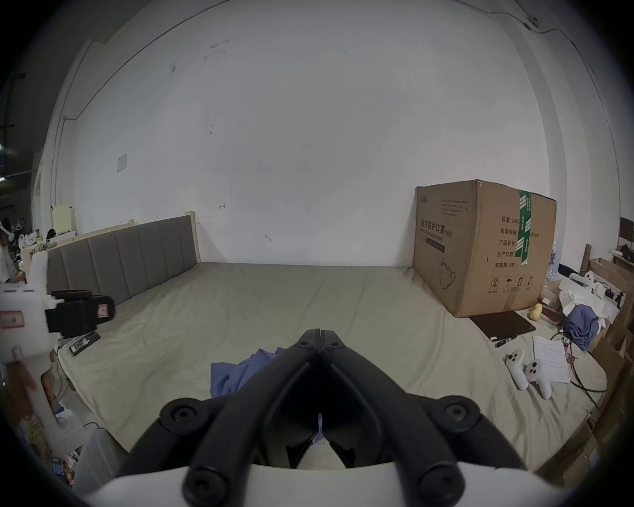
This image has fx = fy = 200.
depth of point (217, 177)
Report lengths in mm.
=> I'd say 1185 millimetres.
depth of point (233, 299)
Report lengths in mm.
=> I'd say 783 millimetres.
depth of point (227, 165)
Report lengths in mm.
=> I'd say 1154 millimetres.
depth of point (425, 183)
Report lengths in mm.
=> I'd say 1016 millimetres.
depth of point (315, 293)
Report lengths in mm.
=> I'd say 852 millimetres.
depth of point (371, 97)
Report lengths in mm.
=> I'd say 910 millimetres.
